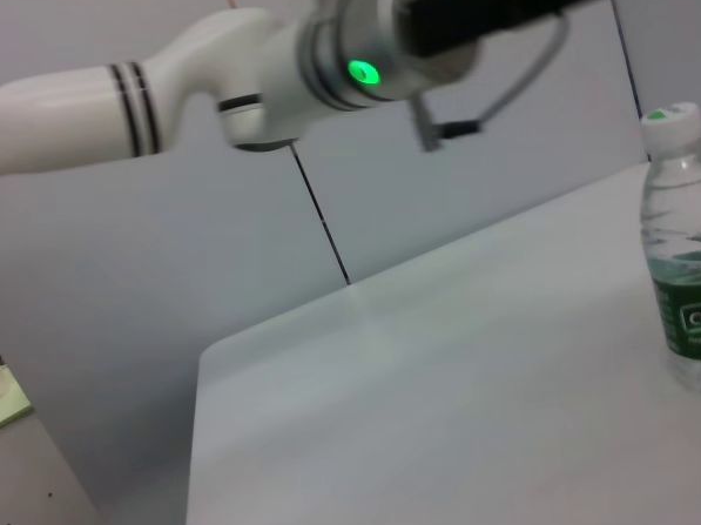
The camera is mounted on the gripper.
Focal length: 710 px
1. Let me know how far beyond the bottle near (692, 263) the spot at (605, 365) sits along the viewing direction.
107 millimeters
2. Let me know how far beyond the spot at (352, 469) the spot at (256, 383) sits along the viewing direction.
191 millimeters
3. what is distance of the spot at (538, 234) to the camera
793 millimeters
